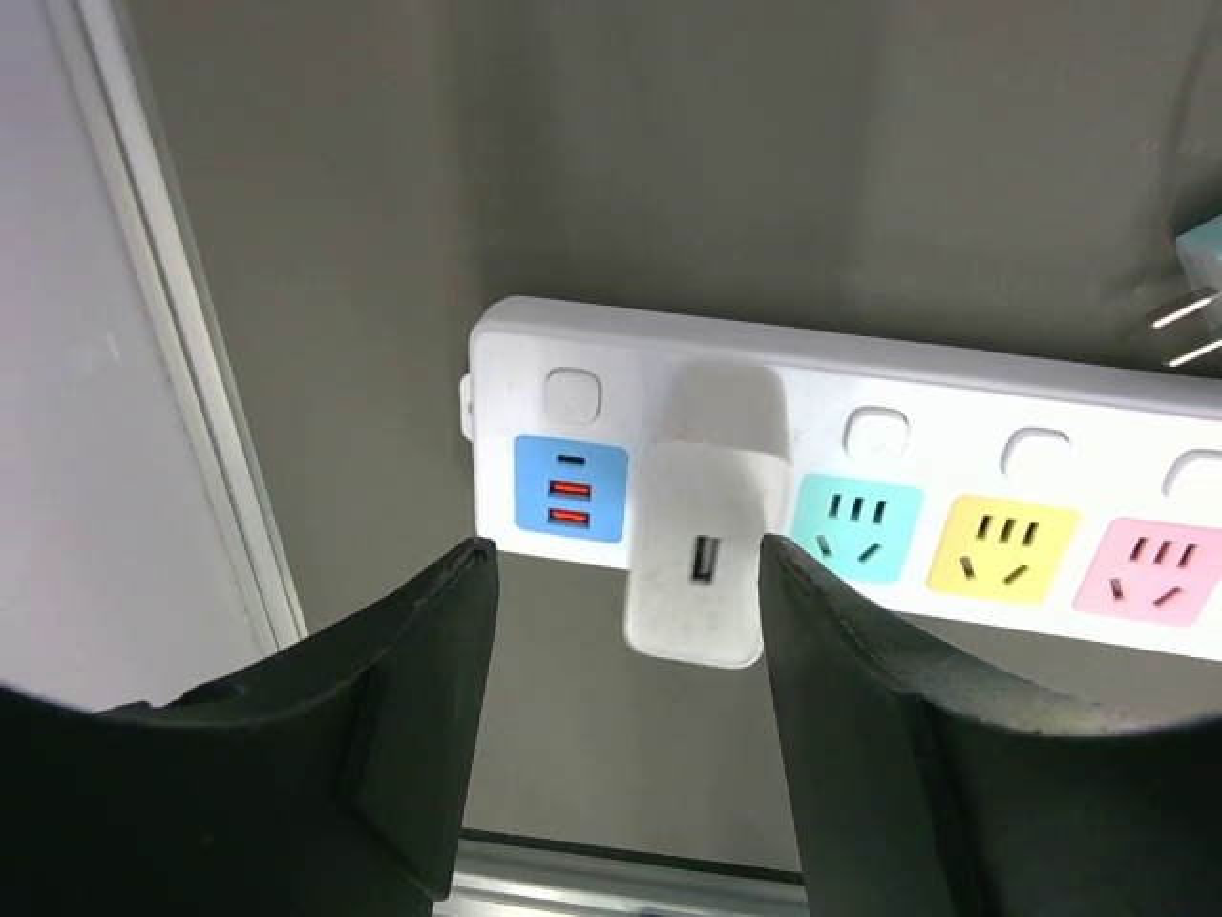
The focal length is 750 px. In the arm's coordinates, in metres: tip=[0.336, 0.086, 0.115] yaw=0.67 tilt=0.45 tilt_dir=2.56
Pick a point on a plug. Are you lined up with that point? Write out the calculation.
Plug: pixel (715, 472)
Spot straight below the gripper: (634, 526)
Error right in the picture ≈ 0.016 m
Error up in the picture ≈ 0.014 m
Picture right, in the arm's axes = (cos(yaw), sin(yaw)) = (cos(0.67), sin(0.67)) = (0.784, 0.621)
Picture up, in the arm's axes = (-sin(yaw), cos(yaw)) = (-0.621, 0.784)
Move = error right * picture right + error up * picture up = 0.016 * (0.784, 0.621) + 0.014 * (-0.621, 0.784) = (0.004, 0.021) m
Goal = tip + move = (0.336, 0.086) + (0.004, 0.021) = (0.340, 0.107) m
Length of the move = sqrt(0.004^2 + 0.021^2) = 0.021 m
Lined up (within 0.02 m)? 0.021 >= 0.02, so no
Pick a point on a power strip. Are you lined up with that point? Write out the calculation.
Power strip: pixel (982, 488)
Spot straight below the gripper: (634, 526)
Error right in the picture ≈ 0.087 m
Error up in the picture ≈ -0.014 m, ignoring height (the point only appears above the landing spot because of the viewpoint)
Picture right, in the arm's axes = (cos(yaw), sin(yaw)) = (cos(0.67), sin(0.67)) = (0.784, 0.621)
Picture up, in the arm's axes = (-sin(yaw), cos(yaw)) = (-0.621, 0.784)
Move = error right * picture right + error up * picture up = 0.087 * (0.784, 0.621) + (-0.014) * (-0.621, 0.784) = (0.077, 0.043) m
Goal = tip + move = (0.336, 0.086) + (0.077, 0.043) = (0.413, 0.129) m
Length of the move = sqrt(0.077^2 + 0.043^2) = 0.088 m
Lined up (within 0.02 m)? 0.088 >= 0.02, so no
